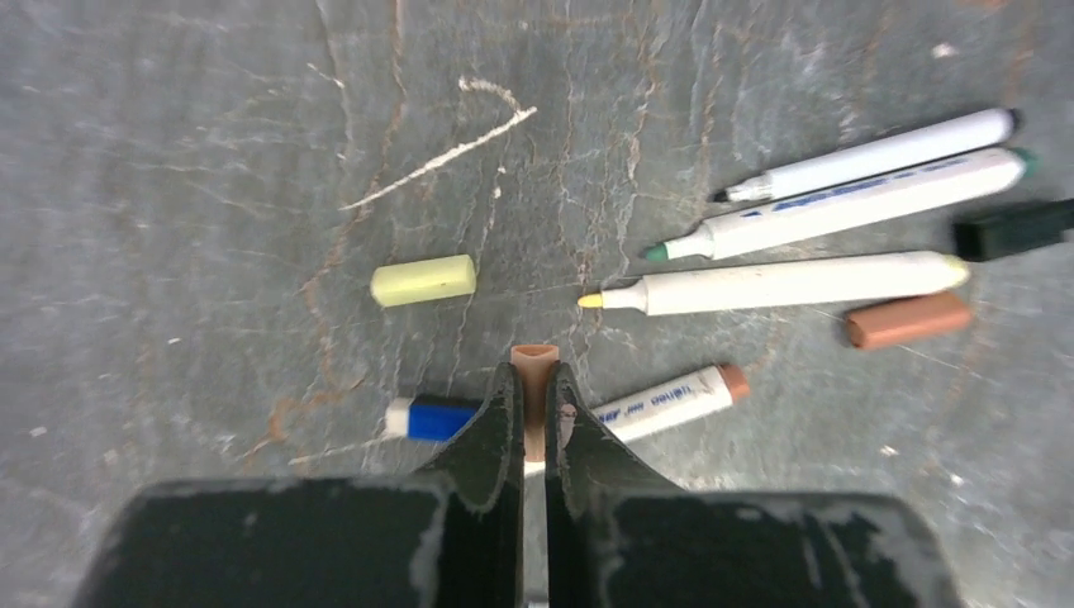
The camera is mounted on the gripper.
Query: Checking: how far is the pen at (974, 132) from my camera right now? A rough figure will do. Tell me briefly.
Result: Roughly 15 cm from the viewpoint.
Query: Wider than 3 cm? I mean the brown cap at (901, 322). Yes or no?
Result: No
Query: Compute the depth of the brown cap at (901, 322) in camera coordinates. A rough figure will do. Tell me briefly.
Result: It's roughly 16 cm from the lens.
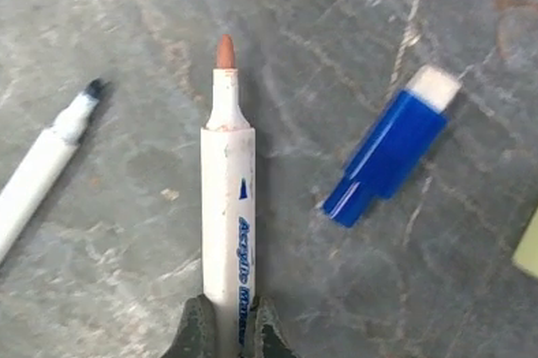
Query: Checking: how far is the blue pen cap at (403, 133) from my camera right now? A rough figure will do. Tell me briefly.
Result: Roughly 13 cm from the viewpoint.
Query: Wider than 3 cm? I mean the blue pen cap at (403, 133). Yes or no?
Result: No
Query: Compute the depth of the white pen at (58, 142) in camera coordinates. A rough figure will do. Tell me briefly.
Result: It's roughly 14 cm from the lens.
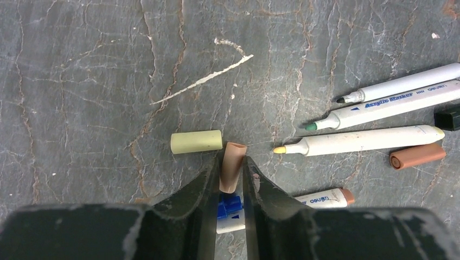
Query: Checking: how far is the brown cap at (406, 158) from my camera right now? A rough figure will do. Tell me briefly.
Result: Roughly 15 cm from the viewpoint.
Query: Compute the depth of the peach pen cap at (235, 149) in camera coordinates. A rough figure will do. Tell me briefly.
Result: It's roughly 14 cm from the lens.
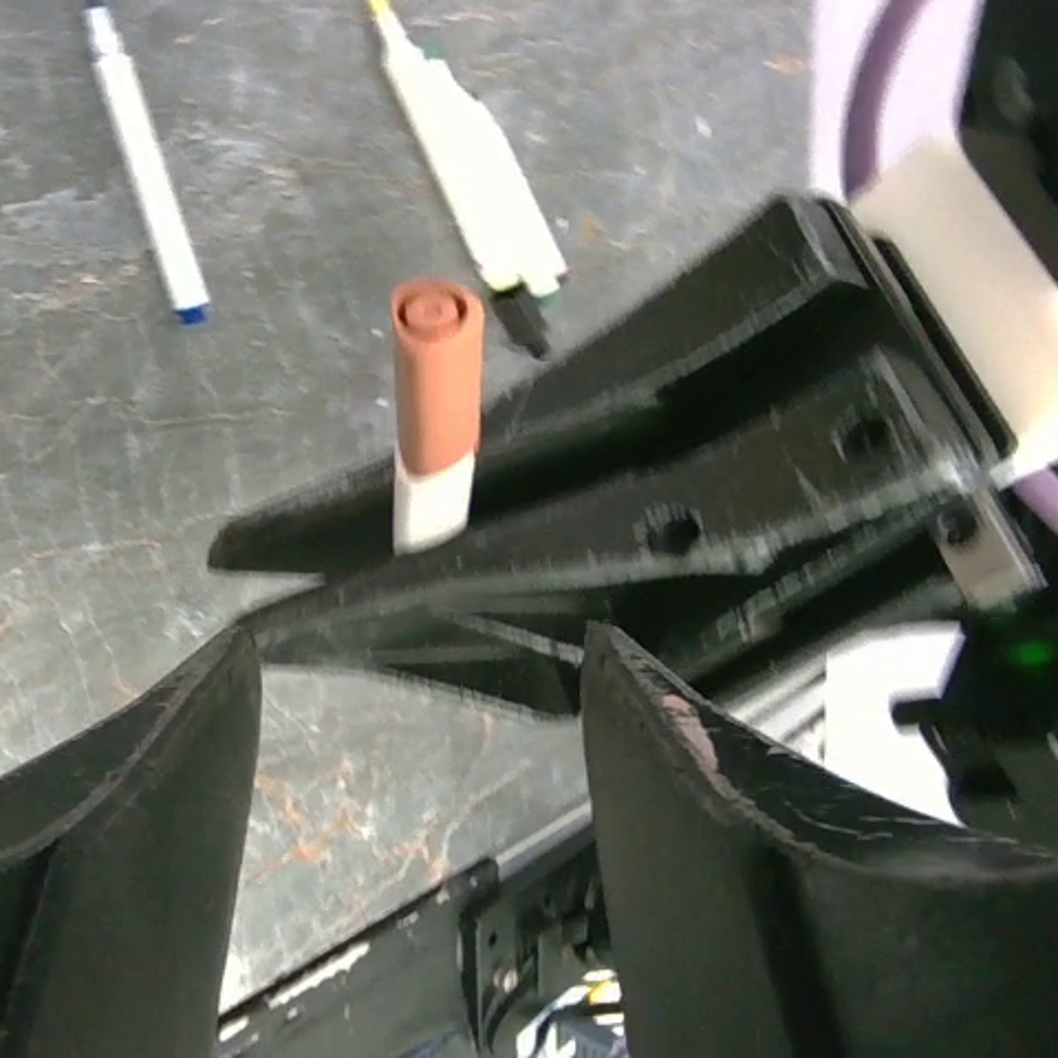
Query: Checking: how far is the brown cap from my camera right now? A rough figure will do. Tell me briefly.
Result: Roughly 12 cm from the viewpoint.
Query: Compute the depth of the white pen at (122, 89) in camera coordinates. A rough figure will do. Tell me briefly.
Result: It's roughly 25 cm from the lens.
